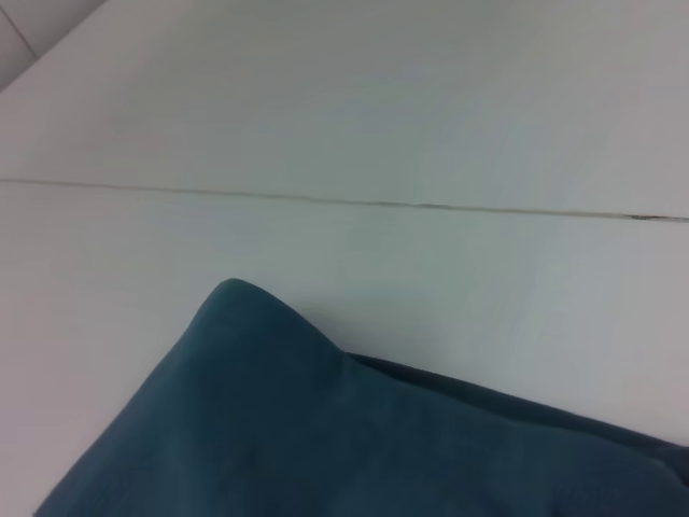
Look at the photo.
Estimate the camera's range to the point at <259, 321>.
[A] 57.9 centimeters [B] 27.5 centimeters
B
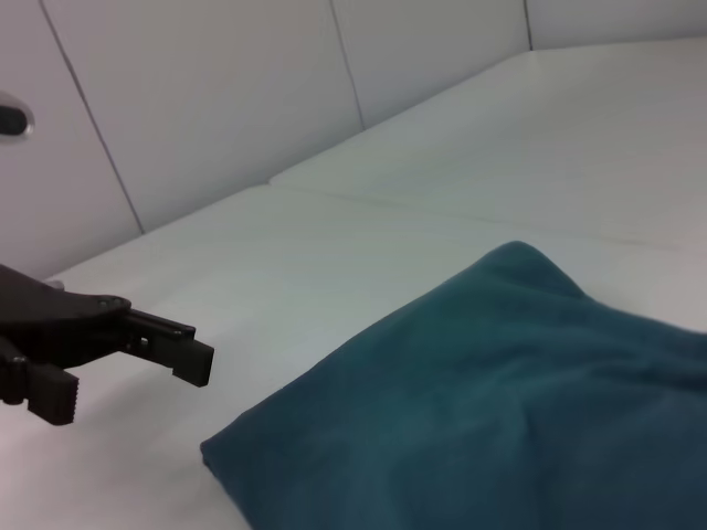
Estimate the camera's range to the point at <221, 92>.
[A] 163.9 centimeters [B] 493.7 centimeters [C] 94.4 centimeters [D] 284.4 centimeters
C
